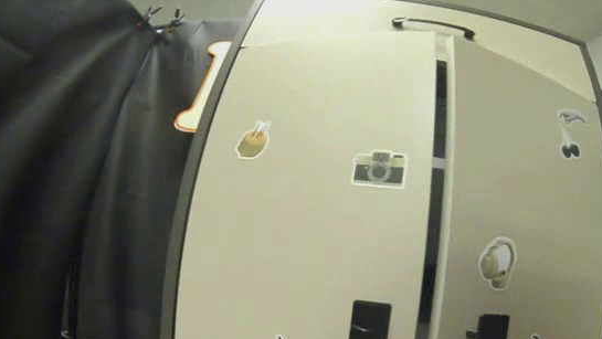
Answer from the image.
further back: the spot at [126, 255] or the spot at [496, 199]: spot at [126, 255]
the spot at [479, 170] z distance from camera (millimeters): 266
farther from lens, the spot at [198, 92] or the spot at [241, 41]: spot at [198, 92]
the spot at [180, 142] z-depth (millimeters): 813
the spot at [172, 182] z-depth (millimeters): 780
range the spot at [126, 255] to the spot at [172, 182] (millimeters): 212
